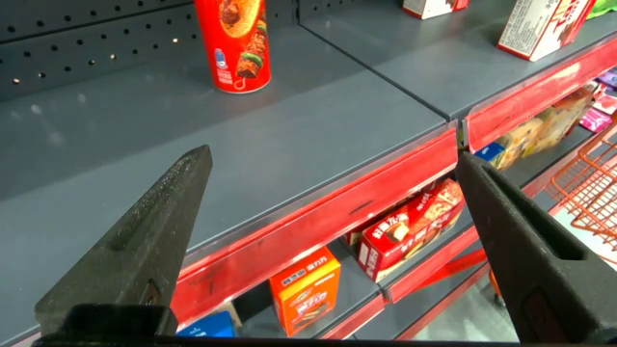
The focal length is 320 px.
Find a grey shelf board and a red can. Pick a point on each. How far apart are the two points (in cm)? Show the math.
Grey shelf board: at (289, 125), depth ~ 31.4 cm
Red can: at (232, 43), depth ~ 30.7 cm
Offset across the image ~ 9.6 cm
Depth offset = 31.4 - 30.7 = 0.7 cm
Straight-line distance = sqrt(offset across the image**2 + depth offset**2) = sqrt(9.6**2 + 0.7**2) = 9.6 cm
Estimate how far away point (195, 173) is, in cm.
11.1
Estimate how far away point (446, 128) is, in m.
0.312
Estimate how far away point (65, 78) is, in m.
0.362
